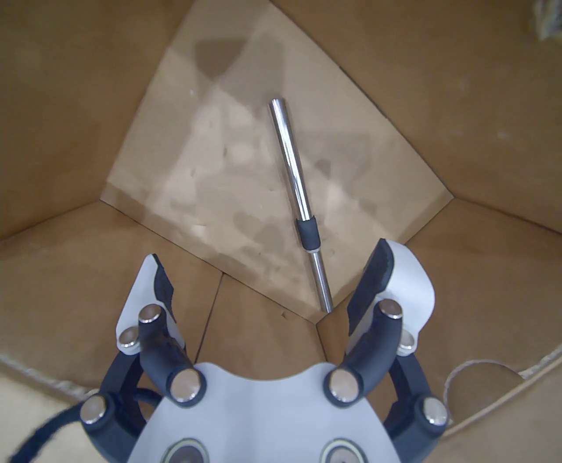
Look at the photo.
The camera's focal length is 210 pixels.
Query: Which is closer to where the photo was taken from, the point at [303, 442] or the point at [124, 282]?
Options: the point at [124, 282] | the point at [303, 442]
Result: the point at [303, 442]
Query: Work out how far the point at [330, 224] is from the camera's viewpoint.
Options: 0.220 m | 0.102 m | 0.150 m | 0.324 m
Result: 0.220 m
Query: Taking 0.1 m as the threshold, is the metal rod seen at [295, 192] beyond it from the camera?
Options: No | Yes
Result: Yes
Query: In this picture, how far from the camera is the point at [155, 73]?
Options: 0.154 m | 0.295 m
Result: 0.154 m
